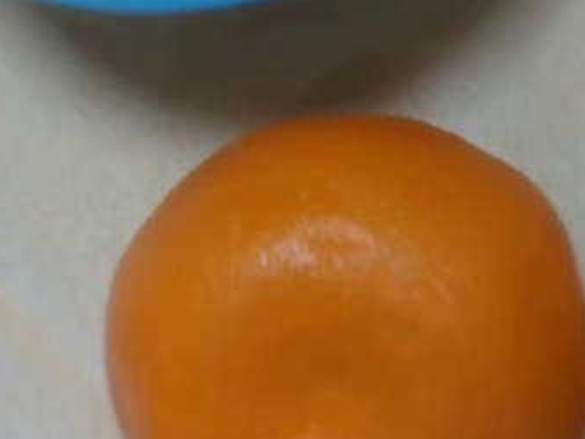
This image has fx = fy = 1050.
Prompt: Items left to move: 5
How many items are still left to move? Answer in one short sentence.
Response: There are 5 items left to move.

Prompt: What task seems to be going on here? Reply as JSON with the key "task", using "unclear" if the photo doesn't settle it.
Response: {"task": "unclear"}

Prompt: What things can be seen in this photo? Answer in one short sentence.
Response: A round, shiny orange fruit and part of a blue object sit on a pale surface.

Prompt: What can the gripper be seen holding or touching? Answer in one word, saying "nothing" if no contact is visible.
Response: nothing

Prompt: please estimate depth for the fruit seen at <348, 339>
Measure in cm. Reply in plain English.
Response: Approximately 14.7 centimeters.

